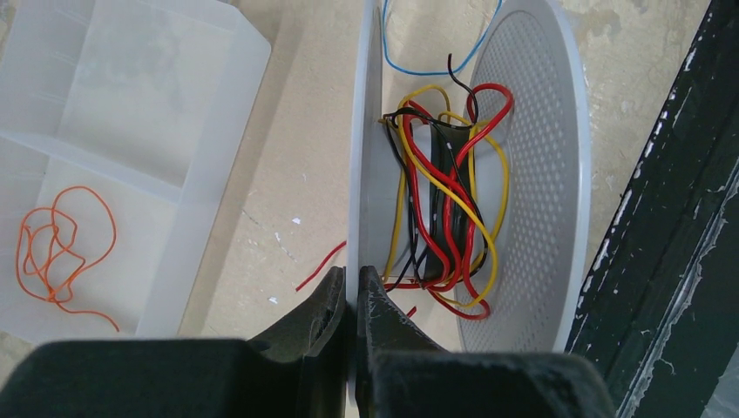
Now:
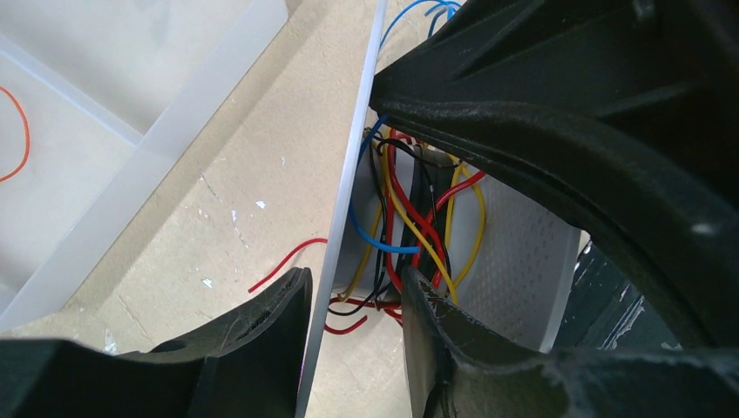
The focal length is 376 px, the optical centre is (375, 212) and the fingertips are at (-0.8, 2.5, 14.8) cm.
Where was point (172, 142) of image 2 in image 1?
[210, 189]
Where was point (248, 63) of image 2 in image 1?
[250, 101]
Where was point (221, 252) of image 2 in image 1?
[277, 271]
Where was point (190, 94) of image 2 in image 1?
[206, 146]
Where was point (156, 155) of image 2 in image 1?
[200, 204]
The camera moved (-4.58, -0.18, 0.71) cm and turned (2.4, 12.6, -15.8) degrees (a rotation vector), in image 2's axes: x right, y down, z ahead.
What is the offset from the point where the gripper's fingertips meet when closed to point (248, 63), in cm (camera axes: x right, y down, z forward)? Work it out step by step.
Same point in image 1: (250, 101)
Lens distortion: small
Corrected for the turn = (250, 101) rotated by (-2.4, -12.6, 15.8) degrees = (190, 64)
Parallax in x = 190 - 248 = -58 px
Pixels from centre = 190 - 375 = -185 px
Depth = (focal length * move right - pixels from centre * move ahead) / parallax = (376 * (-4.58) - (-185) * 0.71) / (-58) = (-1722.08 - (-131.35)) / (-58) = -1590.73 / (-58) = 27.4 cm
Right of the camera = (x - centre x) * depth / focal length = (248 - 375) * 27.4 / 376 = -9.3 cm
Down from the camera = (y - centre y) * depth / focal length = (63 - 212) * 27.4 / 376 = -10.9 cm
From the fingertips = (right, down, depth) - fingertips = (-9.3, -10.9, 27.4) - (-0.8, 2.5, 14.8) = (-8.5, -13.4, 12.6) cm
Is that point where the fingertips would close? no
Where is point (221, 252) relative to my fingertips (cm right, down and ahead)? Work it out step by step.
Same point in image 1: (277, 271)
Lens distortion: small
Corrected for the turn = (277, 271) rotated by (-2.4, -12.6, 15.8) degrees = (165, 249)
Parallax in x = 165 - 221 = -56 px
Pixels from centre = 165 - 375 = -210 px
Depth = (focal length * move right - pixels from centre * move ahead) / parallax = (376 * (-4.58) - (-210) * 0.71) / (-56) = (-1722.08 - (-149.1)) / (-56) = -1572.98 / (-56) = 28.1 cm
Right of the camera = (x - centre x) * depth / focal length = (221 - 375) * 28.1 / 376 = -11.5 cm
Down from the camera = (y - centre y) * depth / focal length = (252 - 212) * 28.1 / 376 = 3.0 cm
From the fingertips = (right, down, depth) - fingertips = (-11.5, 3.0, 28.1) - (-0.8, 2.5, 14.8) = (-10.7, 0.5, 13.3) cm
Is that point where the fingertips would close? no
